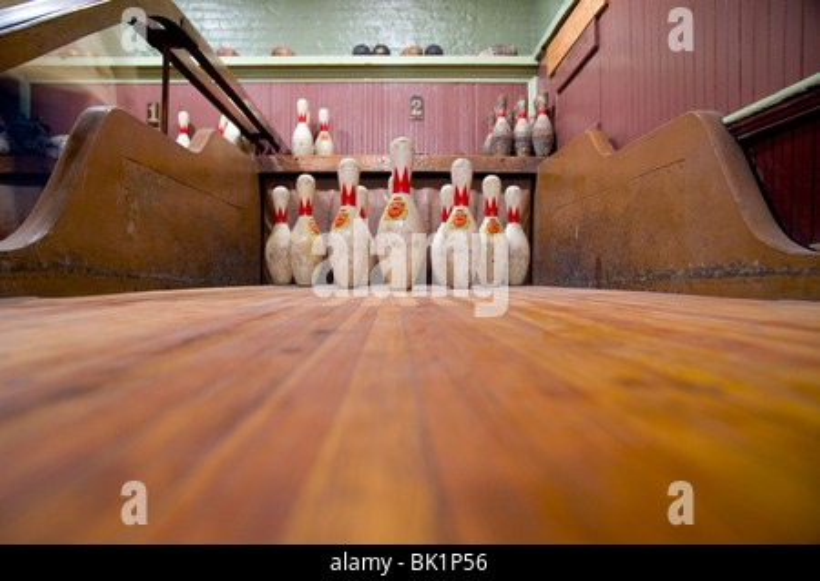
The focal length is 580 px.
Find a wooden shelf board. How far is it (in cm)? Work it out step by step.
Position in the image: (385, 163)
Edges: (257, 159), (538, 163)
Span in the image = sqrt((538 - 257)^2 + (163 - 159)^2) = 281 px
Actual span: about 127.2 cm
Depth = focal length * actual span / span in the image = 580 * 127.2 / 281 = 262.5 cm
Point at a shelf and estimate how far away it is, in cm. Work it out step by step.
Position in the image: (292, 68)
Edges: (22, 68), (536, 68)
Span in the image = 536 - 22 = 514 px
Actual span: about 329.2 cm
Depth = focal length * actual span / span in the image = 580 * 329.2 / 514 = 371.5 cm
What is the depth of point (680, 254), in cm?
161.2
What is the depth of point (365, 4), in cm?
435.4
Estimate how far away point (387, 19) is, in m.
4.354
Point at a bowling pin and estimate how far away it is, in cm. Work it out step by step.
Position in the image: (401, 223)
Edges: (399, 288), (401, 137)
Span in the image = sqrt((401 - 399)^2 + (288 - 137)^2) = 151 px
Actual span: about 42.5 cm
Depth = focal length * actual span / span in the image = 580 * 42.5 / 151 = 163.2 cm
